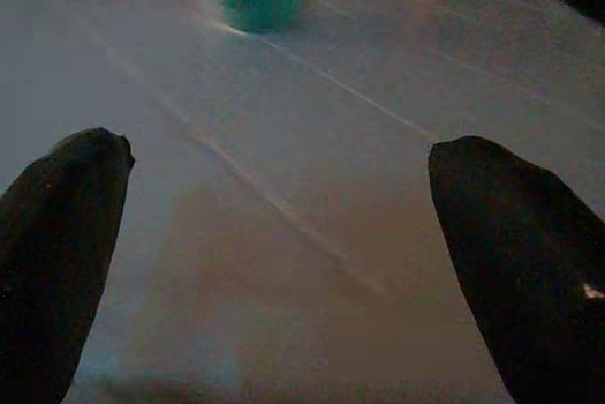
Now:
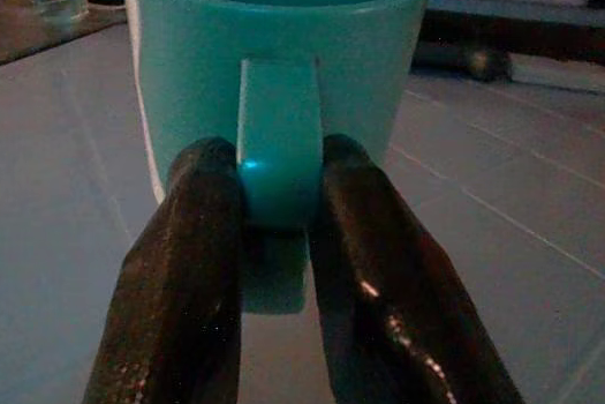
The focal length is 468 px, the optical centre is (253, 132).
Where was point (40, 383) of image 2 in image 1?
[54, 75]
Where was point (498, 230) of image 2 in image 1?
[326, 14]
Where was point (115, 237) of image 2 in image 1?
[74, 24]
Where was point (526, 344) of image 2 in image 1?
[326, 52]
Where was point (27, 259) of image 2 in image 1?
[18, 35]
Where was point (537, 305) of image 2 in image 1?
[338, 40]
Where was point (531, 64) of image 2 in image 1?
out of view
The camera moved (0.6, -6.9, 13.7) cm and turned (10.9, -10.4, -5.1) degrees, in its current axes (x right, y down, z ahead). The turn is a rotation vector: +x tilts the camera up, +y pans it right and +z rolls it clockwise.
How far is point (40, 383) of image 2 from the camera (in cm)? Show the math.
In image 1: (54, 75)
Lens distortion: small
With the camera's turn undone = (54, 75) rotated by (-10.9, 10.4, 5.1) degrees = (151, 152)
Shift in y = 152 - 383 = -231 px
Pixels from centre = 152 - 132 = 20 px
Depth = (focal length * move down - pixels from centre * move ahead) / shift = (468 * (-6.9) - 20 * 13.7) / (-231) = (-3229.2 - 274) / (-231) = -3503.2 / (-231) = 15.2 cm
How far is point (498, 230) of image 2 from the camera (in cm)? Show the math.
In image 1: (326, 14)
Lens distortion: small
With the camera's turn undone = (326, 14) rotated by (-10.9, 10.4, 5.1) degrees = (420, 113)
Shift in y = 113 - 230 = -117 px
Pixels from centre = 113 - 132 = -19 px
Depth = (focal length * move down - pixels from centre * move ahead) / shift = (468 * (-6.9) - (-19) * 13.7) / (-117) = (-3229.2 - (-260.3)) / (-117) = -2968.9 / (-117) = 25.4 cm
